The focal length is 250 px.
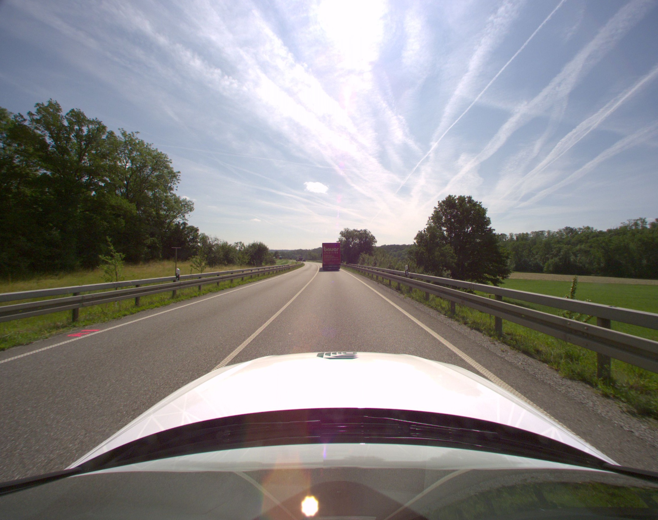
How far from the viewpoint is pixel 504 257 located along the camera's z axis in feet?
161

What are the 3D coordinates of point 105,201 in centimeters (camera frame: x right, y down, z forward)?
(-2936, -717, 3168)

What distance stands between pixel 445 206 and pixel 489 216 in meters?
9.35

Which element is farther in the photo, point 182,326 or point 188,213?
point 188,213

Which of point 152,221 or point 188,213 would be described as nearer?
point 152,221

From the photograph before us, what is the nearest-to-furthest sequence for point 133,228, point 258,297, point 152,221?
1. point 258,297
2. point 133,228
3. point 152,221

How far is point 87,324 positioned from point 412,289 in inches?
438

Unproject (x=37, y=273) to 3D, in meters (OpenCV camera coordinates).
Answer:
(-31.47, 1.59, 26.21)

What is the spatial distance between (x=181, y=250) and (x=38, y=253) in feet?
80.5

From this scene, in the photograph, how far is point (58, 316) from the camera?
263 inches

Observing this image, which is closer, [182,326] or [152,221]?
[182,326]

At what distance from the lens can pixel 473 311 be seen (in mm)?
7427

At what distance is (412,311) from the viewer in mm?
6869

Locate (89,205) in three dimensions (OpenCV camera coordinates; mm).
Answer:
(-34927, -7568, 35289)

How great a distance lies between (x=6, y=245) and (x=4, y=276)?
3.64m

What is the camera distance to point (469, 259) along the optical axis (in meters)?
54.2

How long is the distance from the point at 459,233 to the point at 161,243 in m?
62.8

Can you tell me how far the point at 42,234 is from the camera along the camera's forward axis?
2700cm

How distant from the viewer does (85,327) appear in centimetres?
571

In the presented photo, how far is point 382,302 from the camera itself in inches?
327

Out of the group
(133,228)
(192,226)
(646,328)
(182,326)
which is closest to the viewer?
(182,326)

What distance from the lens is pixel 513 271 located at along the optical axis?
49.2 metres

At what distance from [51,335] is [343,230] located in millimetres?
56237
